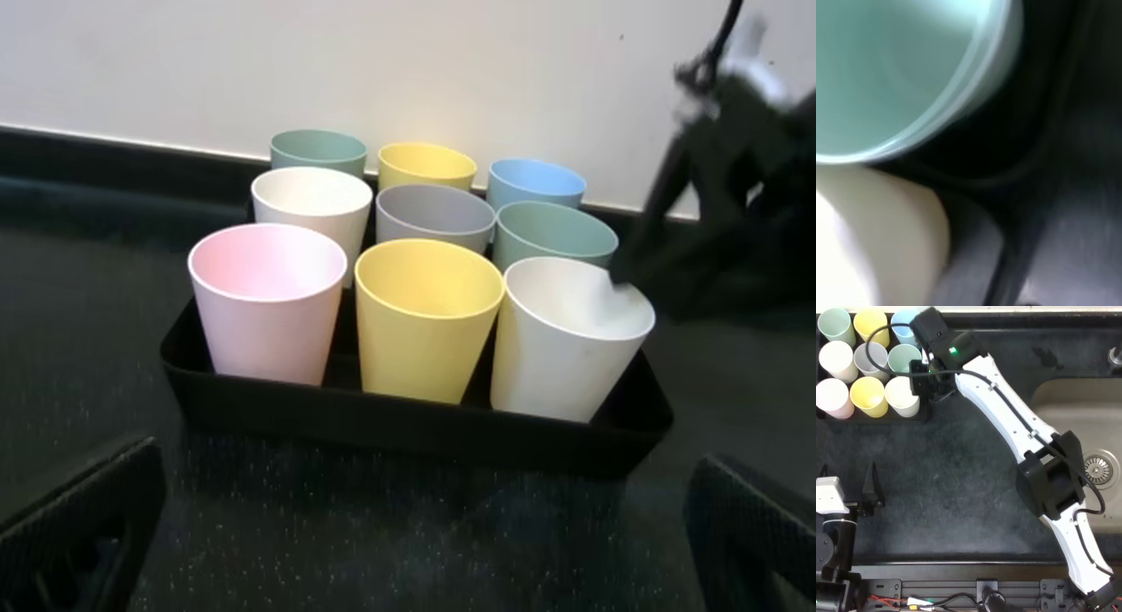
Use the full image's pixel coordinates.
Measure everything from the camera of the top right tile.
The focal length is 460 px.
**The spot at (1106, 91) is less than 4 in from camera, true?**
no

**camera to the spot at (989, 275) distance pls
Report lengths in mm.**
180 mm

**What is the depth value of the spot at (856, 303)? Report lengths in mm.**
92 mm

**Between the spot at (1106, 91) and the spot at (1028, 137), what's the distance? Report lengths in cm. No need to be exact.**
3 cm

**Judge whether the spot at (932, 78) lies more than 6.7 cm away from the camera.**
yes

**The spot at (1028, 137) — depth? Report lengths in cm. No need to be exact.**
17 cm

